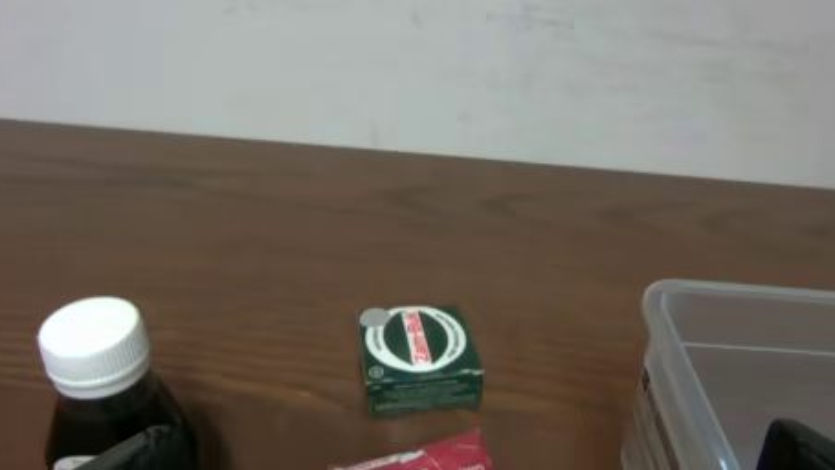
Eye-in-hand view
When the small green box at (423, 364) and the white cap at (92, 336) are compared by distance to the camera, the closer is the white cap.
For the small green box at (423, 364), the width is 6.3 cm.
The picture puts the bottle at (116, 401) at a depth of 20.1 cm.
